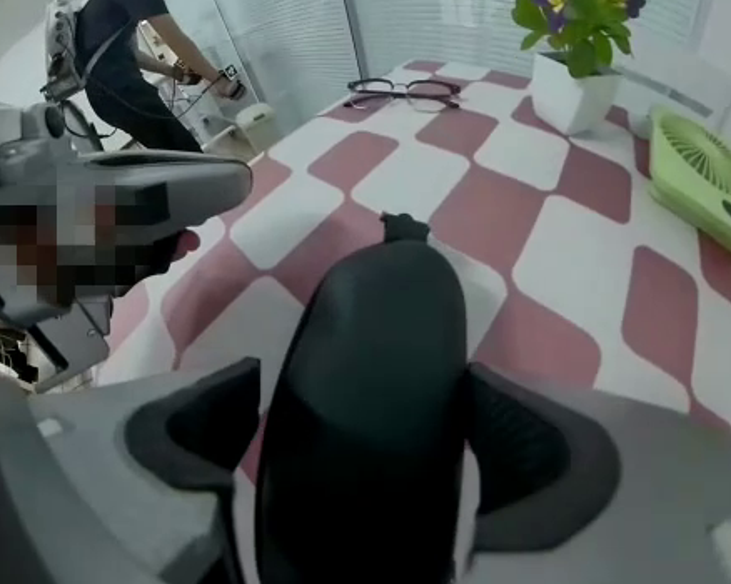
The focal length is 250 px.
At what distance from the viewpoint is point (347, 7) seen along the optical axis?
55.3cm

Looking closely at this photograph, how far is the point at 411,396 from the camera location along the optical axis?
0.324 ft

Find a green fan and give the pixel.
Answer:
(703, 177)

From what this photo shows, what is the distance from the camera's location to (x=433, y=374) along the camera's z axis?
10.4cm

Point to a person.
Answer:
(131, 32)

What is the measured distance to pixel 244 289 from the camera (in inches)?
6.51

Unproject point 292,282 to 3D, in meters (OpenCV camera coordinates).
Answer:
(-0.047, -0.005, 0.161)

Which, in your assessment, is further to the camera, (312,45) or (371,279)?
(312,45)

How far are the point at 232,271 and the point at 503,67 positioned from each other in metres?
0.856

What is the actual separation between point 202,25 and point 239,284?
7.615 feet

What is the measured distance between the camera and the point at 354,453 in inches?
3.63

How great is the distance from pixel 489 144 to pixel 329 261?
0.173 meters

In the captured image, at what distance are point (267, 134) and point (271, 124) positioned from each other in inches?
2.52

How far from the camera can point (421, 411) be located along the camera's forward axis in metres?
0.098

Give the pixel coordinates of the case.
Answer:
[373, 312]

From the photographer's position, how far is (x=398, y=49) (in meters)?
0.627

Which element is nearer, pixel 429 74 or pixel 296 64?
pixel 429 74

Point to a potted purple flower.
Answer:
(579, 45)

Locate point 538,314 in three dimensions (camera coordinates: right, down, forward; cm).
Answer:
(9.3, 1.5, 12.4)

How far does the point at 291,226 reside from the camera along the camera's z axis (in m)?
0.183
